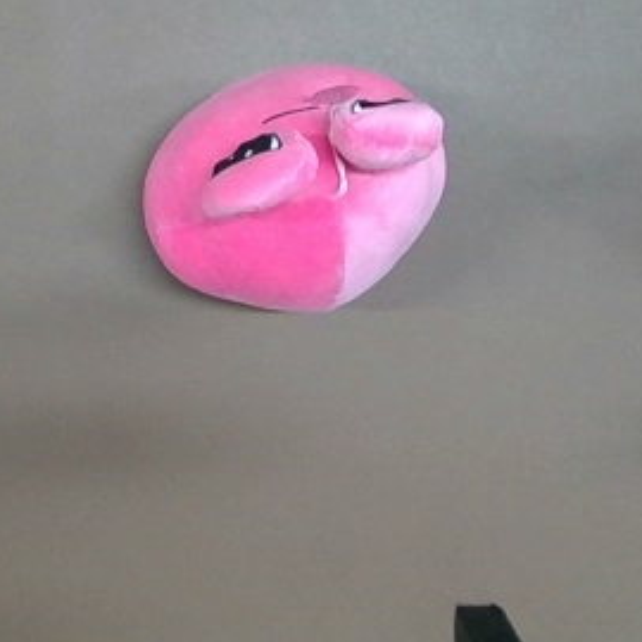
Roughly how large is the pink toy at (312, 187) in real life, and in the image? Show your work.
Real size ~ 18.1 cm
Edge pixels: (146, 187), (441, 187)
Size in the image = 441 - 146 = 295 px
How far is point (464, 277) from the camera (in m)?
0.658
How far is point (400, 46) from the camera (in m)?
0.632
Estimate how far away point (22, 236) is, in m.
0.648
